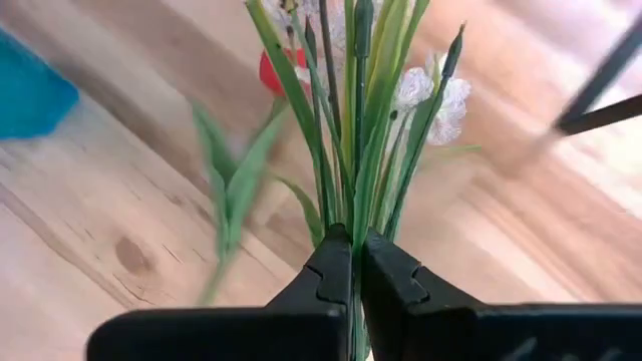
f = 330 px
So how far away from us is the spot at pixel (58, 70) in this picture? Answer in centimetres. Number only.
24.3

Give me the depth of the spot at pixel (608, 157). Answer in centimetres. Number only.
20.7

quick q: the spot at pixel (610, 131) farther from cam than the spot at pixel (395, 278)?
yes

